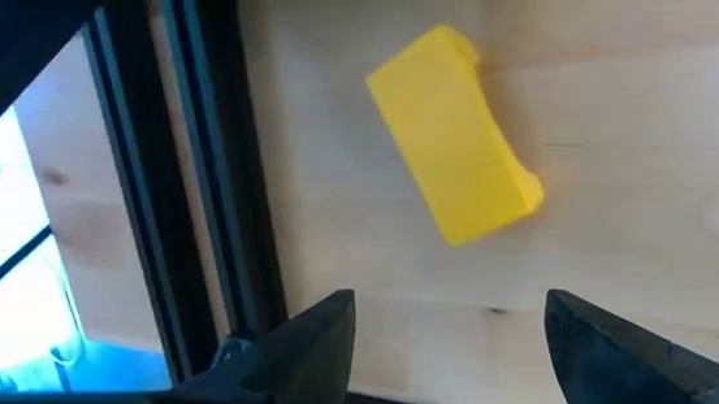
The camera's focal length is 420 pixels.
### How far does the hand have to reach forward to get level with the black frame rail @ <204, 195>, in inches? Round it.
The black frame rail @ <204, 195> is 4 in ahead.

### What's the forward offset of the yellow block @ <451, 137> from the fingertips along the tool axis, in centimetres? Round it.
About 4 cm, forward only.

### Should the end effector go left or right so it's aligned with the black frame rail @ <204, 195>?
Left for the black frame rail @ <204, 195>.

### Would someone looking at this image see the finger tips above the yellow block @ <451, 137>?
No.

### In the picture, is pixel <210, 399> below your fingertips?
Yes.

